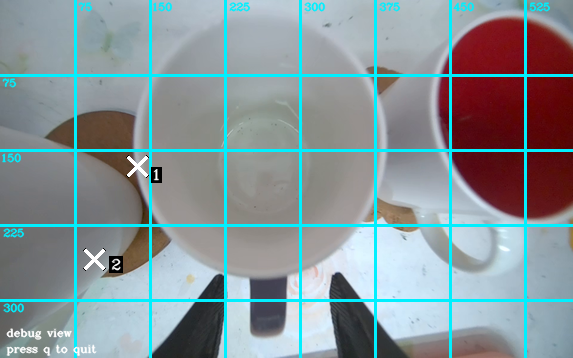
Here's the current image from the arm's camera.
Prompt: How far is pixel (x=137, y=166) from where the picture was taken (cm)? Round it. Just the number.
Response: 7

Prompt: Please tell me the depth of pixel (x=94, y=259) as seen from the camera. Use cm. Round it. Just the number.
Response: 10

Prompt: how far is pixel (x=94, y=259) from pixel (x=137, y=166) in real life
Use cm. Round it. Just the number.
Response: 6

